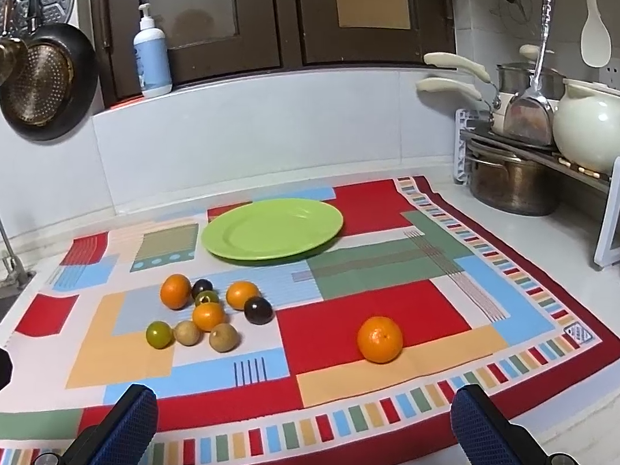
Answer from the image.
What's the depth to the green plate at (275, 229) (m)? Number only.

0.561

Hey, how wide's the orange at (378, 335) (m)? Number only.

0.039

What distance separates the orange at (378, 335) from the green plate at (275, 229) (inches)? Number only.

12.5

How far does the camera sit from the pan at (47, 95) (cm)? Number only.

43.3

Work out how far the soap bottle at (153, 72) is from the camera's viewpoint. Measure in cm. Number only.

51.0

